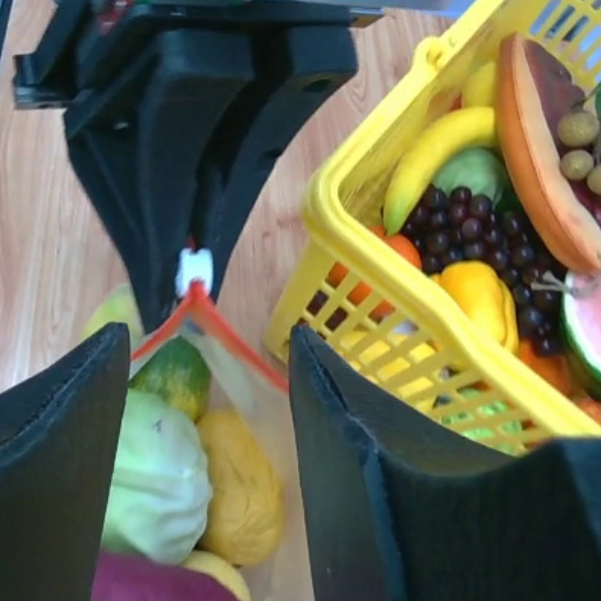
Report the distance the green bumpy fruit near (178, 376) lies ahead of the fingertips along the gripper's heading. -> Approx. 8 cm
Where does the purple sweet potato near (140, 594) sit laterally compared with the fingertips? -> Left 3 cm
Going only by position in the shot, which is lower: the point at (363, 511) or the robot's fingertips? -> The point at (363, 511)
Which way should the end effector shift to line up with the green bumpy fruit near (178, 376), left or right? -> Left
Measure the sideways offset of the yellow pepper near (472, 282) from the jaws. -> Right 19 cm
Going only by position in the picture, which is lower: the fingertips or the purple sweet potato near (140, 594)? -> The purple sweet potato near (140, 594)
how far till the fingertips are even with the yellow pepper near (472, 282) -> Approx. 21 cm
